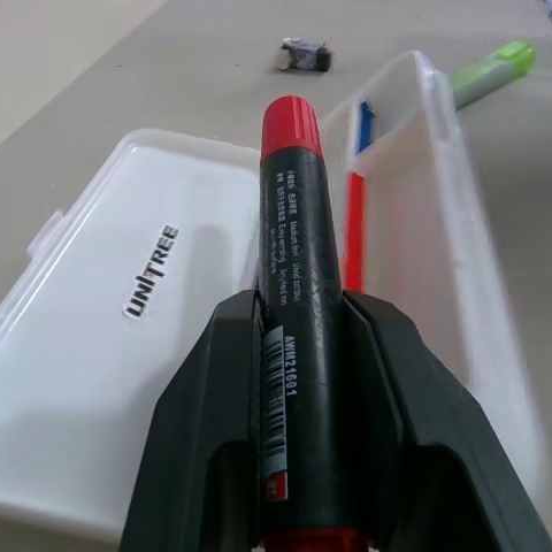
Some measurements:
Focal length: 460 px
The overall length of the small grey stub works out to 4.1 cm.
